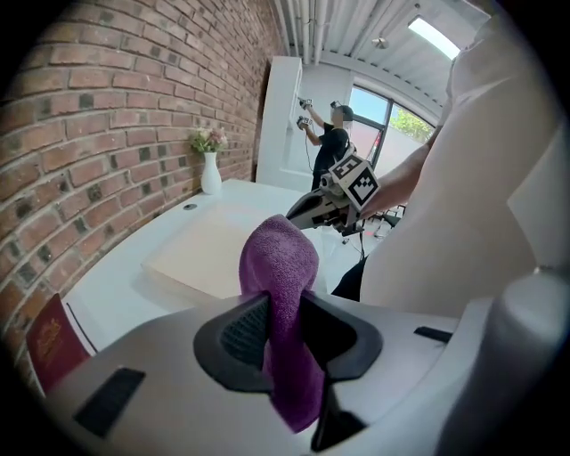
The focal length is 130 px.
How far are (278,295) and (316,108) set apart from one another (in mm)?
2994

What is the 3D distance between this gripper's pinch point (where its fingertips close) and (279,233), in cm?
4.9

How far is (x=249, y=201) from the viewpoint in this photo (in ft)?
2.067

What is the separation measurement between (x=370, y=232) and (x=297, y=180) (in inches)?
75.24

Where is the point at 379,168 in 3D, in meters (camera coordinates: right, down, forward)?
(2.277, -1.366, 2.682)

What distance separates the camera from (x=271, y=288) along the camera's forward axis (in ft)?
0.311

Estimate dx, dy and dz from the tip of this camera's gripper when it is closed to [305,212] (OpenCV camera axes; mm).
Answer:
(32, -80, 150)

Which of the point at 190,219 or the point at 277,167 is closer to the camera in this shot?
the point at 190,219

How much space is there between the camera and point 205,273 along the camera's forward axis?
0.873 ft

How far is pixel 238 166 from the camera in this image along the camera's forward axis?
107.8 centimetres

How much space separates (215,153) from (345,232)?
0.660 metres

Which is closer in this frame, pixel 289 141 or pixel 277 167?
pixel 277 167

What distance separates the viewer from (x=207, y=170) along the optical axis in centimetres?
57.8

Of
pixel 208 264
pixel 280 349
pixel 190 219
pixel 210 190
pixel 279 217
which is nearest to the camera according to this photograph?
pixel 280 349

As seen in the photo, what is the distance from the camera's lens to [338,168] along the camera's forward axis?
249 mm

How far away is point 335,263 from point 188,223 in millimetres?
1598

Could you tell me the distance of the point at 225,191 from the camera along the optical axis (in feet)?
2.318

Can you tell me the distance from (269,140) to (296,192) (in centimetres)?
78.6

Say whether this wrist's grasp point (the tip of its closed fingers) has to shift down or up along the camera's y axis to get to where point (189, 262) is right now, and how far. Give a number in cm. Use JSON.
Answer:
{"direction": "down", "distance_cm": 3.5}

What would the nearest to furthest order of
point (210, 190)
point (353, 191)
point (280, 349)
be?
point (280, 349) → point (353, 191) → point (210, 190)

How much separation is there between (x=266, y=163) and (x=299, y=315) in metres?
1.475

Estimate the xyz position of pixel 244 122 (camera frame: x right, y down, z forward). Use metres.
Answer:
(-0.330, -0.861, 0.934)

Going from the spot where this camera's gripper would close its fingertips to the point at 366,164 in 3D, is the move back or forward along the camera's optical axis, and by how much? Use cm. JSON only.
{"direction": "forward", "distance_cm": 9.0}

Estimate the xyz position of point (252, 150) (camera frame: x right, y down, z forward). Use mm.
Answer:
(-336, -805, 1298)

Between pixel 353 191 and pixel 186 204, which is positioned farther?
pixel 186 204

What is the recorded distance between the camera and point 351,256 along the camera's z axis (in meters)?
1.722

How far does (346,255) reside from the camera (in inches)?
68.54
